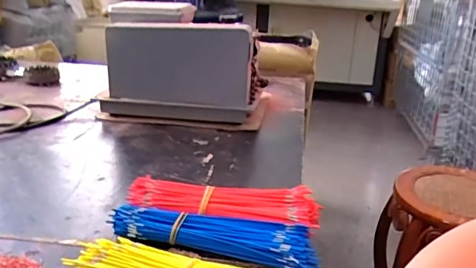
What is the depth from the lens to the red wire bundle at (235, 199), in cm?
62.9
